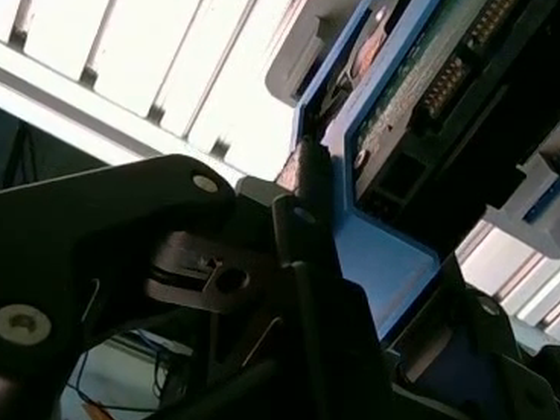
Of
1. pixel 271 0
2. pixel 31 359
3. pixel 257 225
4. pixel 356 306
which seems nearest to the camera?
pixel 31 359

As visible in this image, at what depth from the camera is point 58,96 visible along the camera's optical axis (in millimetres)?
346

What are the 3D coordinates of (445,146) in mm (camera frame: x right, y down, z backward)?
(35, -13, -127)

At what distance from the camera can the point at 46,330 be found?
73 millimetres

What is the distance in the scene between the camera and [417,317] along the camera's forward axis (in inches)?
5.33

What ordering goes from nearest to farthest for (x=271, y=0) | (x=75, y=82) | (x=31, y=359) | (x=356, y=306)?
(x=31, y=359), (x=356, y=306), (x=271, y=0), (x=75, y=82)

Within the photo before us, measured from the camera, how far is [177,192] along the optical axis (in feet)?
0.35

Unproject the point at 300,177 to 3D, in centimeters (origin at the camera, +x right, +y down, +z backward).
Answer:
(0.5, -0.8, -14.5)

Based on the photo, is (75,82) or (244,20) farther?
(75,82)

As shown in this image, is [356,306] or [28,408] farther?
[356,306]

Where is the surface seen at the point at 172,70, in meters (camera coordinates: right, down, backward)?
(-0.057, -0.074, -0.331)

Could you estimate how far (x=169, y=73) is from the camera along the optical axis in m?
0.33

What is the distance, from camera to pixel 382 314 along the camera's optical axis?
0.14 meters

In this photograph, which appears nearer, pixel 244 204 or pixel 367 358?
pixel 367 358

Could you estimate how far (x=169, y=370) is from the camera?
1.27 metres

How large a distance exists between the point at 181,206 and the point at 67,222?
0.069 feet

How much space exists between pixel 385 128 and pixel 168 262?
0.202 ft

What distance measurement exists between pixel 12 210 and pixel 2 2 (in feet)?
0.91

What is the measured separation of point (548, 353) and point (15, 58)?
31.3cm

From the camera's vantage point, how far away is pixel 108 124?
0.35 meters

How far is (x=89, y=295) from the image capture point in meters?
0.09

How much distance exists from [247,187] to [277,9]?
0.20 metres
